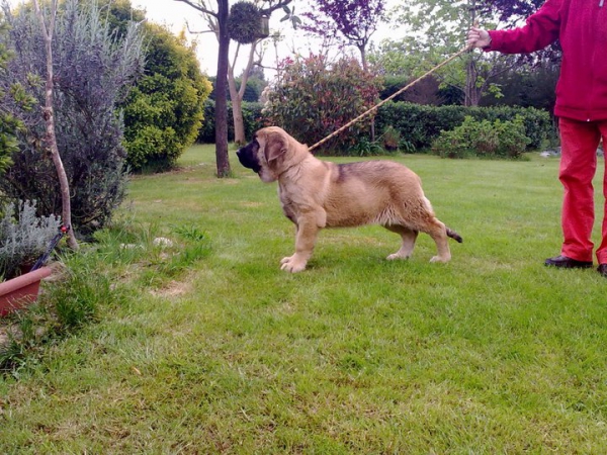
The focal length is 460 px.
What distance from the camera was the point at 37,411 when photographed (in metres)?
2.27

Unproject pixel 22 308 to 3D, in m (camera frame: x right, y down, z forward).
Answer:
(-1.93, 0.56, 3.15)

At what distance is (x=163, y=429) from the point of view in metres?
2.13

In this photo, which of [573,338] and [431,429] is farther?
[573,338]

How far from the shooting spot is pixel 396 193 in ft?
14.8

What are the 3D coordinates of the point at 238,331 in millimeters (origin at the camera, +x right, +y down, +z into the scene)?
(-436, 693, 3059)

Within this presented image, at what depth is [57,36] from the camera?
4672mm

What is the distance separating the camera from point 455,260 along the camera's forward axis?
15.3 ft

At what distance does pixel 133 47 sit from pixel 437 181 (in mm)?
7656

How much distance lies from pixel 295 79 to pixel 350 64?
2162 millimetres

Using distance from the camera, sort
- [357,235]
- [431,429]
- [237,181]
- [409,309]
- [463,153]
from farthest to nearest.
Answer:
[463,153], [237,181], [357,235], [409,309], [431,429]

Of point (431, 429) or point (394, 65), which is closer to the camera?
point (431, 429)

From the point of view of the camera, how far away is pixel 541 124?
65.9 ft

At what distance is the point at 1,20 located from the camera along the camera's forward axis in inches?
146

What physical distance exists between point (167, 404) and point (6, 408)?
808 mm

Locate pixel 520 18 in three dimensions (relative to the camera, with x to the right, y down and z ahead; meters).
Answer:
(10.25, -9.87, 21.61)

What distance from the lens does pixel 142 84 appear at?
10.9 metres

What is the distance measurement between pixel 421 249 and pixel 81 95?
13.3 ft

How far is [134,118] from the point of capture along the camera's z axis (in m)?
11.0

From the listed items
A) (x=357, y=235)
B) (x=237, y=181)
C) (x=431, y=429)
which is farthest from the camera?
(x=237, y=181)

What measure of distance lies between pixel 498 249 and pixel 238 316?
3197mm

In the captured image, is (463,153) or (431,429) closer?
(431,429)

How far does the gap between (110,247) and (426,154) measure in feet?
52.4
